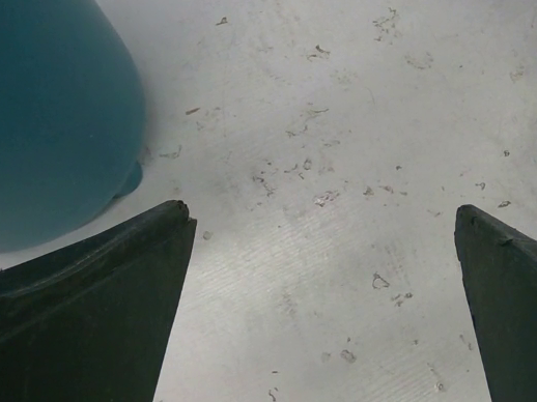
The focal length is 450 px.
Q: how far are the fingertips from the teal bin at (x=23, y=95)?
A) 16 cm
B) 11 cm
=> A)
